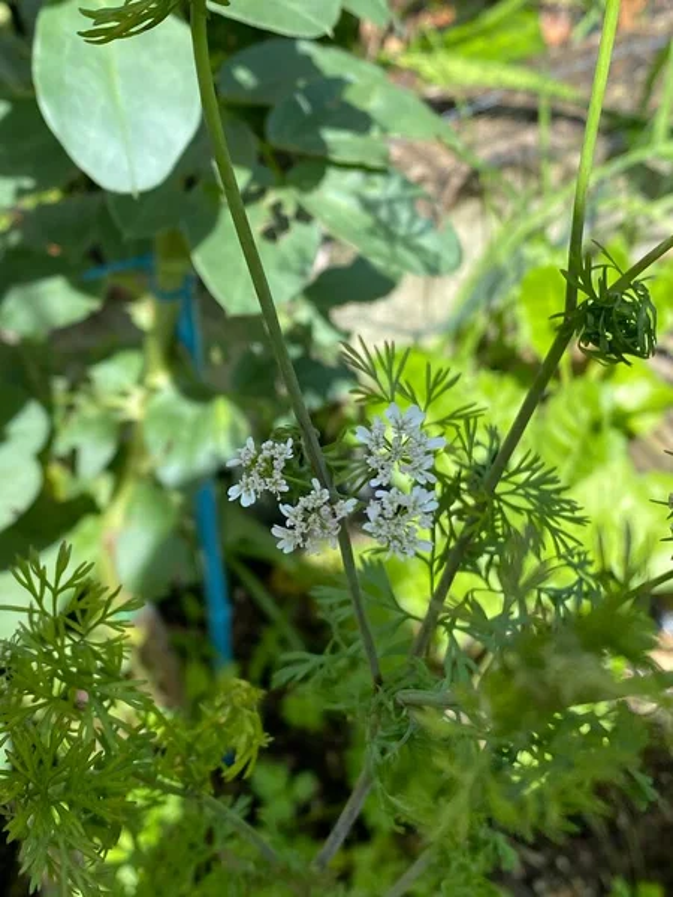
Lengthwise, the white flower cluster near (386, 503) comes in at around 1.1 inches.
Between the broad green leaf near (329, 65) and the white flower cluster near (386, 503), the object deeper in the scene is the broad green leaf.
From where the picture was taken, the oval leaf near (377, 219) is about 13.2 inches away.
